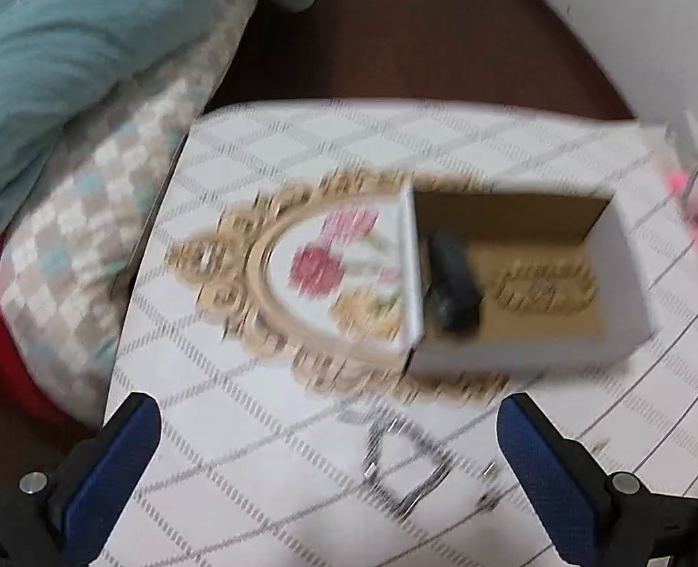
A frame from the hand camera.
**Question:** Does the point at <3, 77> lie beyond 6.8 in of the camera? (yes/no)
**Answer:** Yes

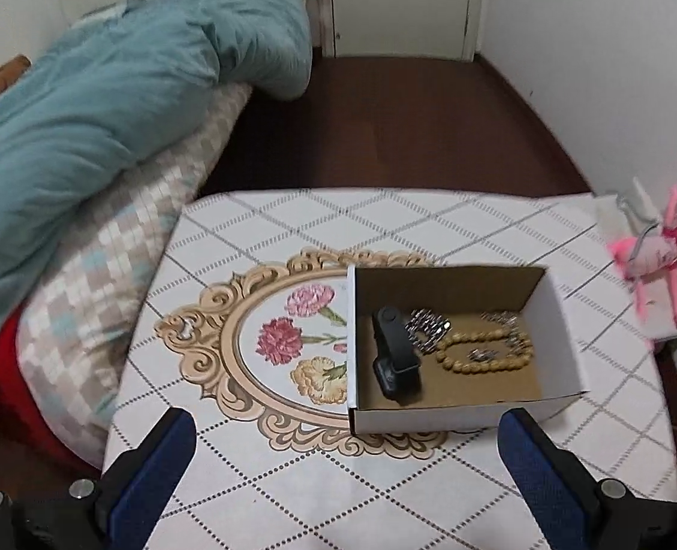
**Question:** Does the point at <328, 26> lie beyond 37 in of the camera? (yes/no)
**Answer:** Yes

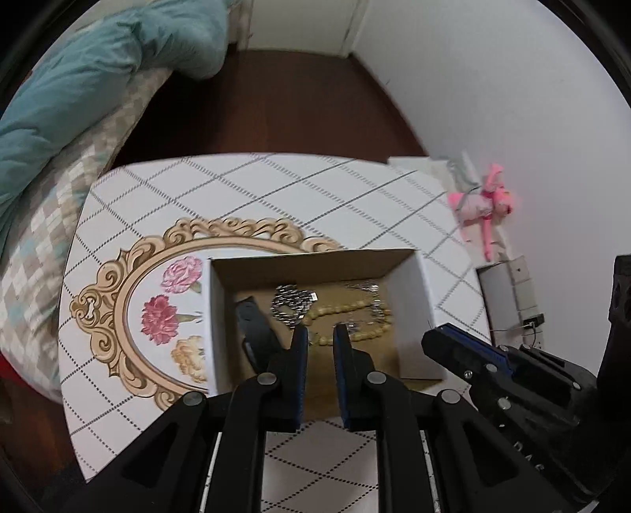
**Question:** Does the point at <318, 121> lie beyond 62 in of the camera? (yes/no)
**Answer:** No

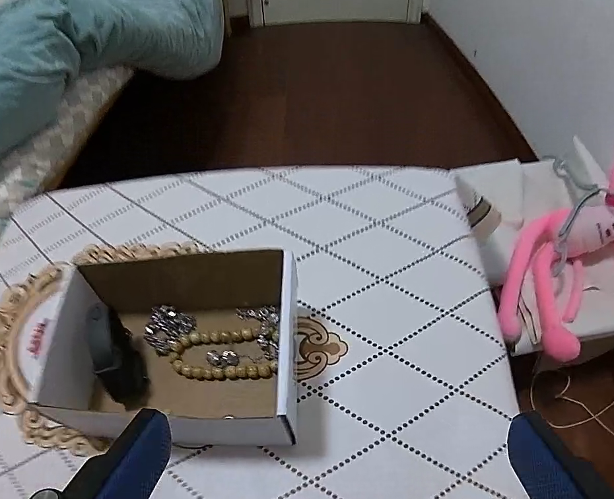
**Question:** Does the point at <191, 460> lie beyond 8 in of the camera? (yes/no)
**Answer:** Yes

